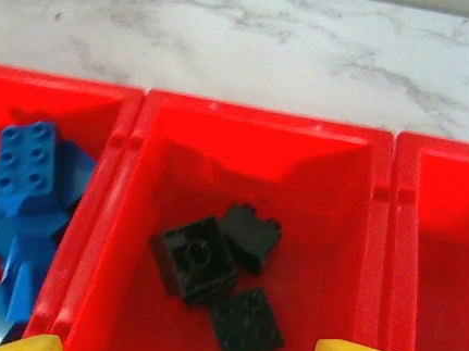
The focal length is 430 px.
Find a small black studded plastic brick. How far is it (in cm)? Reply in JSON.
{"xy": [192, 253], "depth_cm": 20.8}
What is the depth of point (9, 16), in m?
0.373
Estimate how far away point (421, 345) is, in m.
0.221
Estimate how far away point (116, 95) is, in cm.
21.8
